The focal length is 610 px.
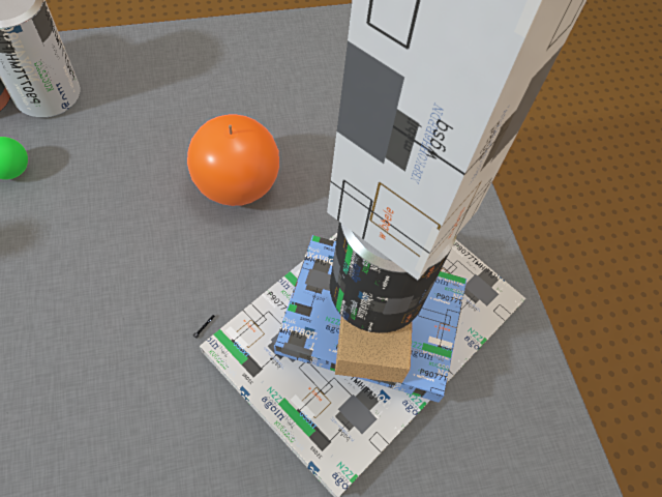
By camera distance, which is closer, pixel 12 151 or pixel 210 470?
pixel 210 470

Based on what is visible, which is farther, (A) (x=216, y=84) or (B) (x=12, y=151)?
(A) (x=216, y=84)

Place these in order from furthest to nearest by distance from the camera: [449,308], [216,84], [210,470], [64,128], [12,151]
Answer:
[216,84]
[64,128]
[12,151]
[449,308]
[210,470]

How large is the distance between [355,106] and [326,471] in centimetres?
29.6

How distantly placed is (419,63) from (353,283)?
0.623 ft

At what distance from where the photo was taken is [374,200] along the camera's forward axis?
32.9cm

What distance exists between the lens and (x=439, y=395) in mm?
478

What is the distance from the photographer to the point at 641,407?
3.890 ft

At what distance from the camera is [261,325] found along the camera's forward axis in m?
0.52

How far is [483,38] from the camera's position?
0.690 feet

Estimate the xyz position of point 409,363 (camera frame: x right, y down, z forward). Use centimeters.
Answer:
(5.7, 8.5, 44.8)

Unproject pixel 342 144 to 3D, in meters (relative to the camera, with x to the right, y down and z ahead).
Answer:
(0.006, -0.053, 0.313)

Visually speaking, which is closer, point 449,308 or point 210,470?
point 210,470

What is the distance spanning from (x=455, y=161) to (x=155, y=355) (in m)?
0.34

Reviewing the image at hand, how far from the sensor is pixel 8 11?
1.718ft

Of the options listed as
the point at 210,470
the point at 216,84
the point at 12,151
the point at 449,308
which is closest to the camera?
the point at 210,470

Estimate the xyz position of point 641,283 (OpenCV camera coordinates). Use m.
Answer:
(0.672, 0.075, 1.320)

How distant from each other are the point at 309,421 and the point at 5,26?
41.9 cm

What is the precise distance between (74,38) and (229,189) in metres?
0.30

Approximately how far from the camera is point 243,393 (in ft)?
1.60

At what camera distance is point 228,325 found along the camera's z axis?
51.4cm

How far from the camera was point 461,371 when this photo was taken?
20.64 inches

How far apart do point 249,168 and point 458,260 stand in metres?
0.21
